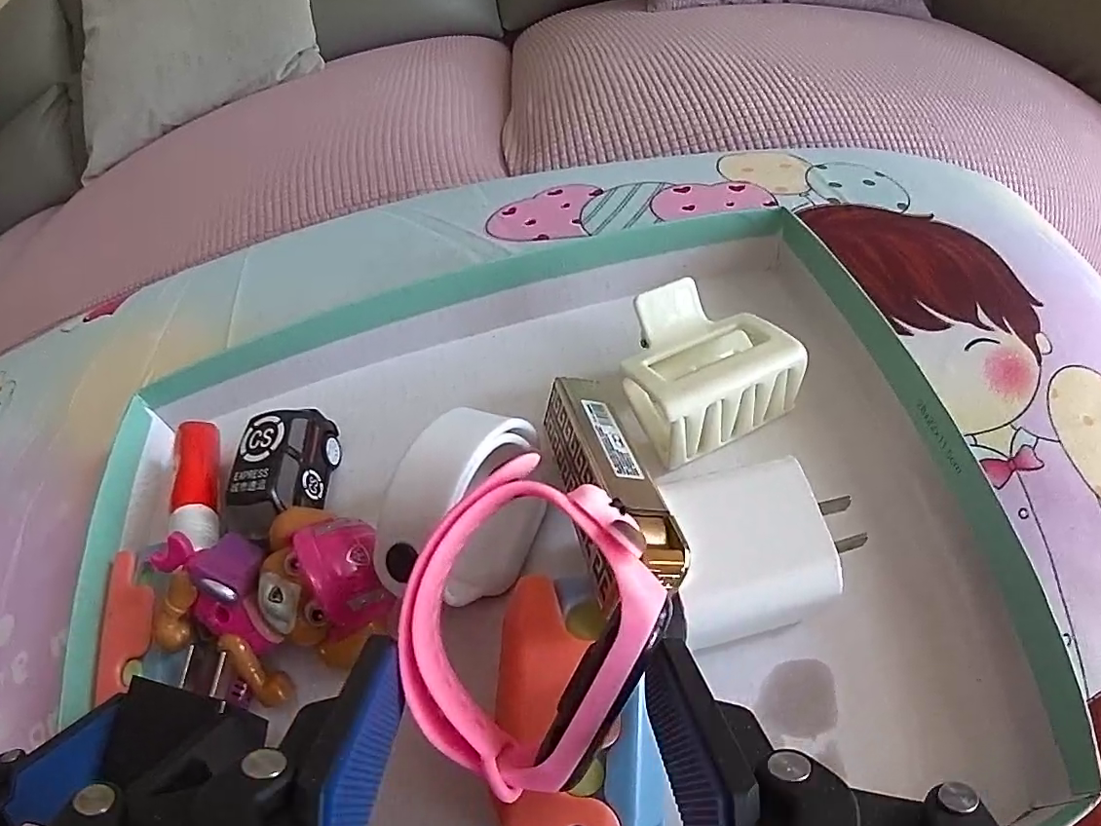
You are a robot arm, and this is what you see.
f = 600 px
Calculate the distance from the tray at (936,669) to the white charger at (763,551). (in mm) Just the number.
67
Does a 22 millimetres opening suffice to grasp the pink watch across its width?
no
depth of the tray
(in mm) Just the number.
131
